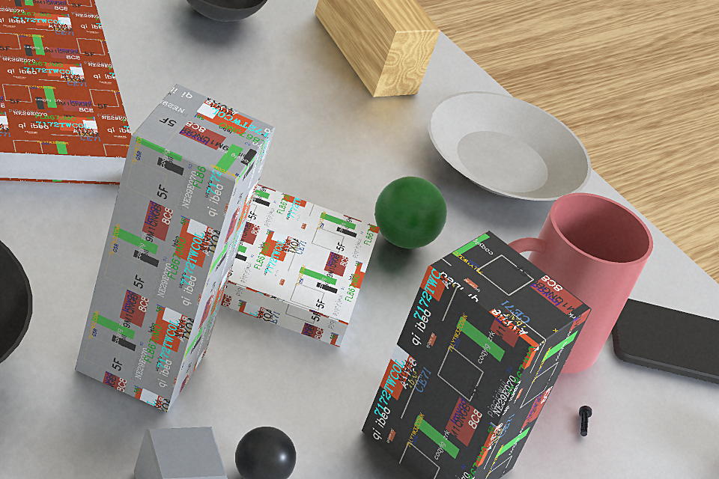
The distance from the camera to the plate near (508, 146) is 1483mm.
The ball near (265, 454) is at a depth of 1085mm.
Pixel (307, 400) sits 1183mm from the camera.
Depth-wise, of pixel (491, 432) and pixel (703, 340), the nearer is pixel (491, 432).
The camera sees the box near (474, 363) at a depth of 1082mm.
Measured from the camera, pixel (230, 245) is 1093mm away.
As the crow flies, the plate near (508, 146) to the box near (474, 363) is 436mm.
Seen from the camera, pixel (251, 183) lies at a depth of 1068mm.
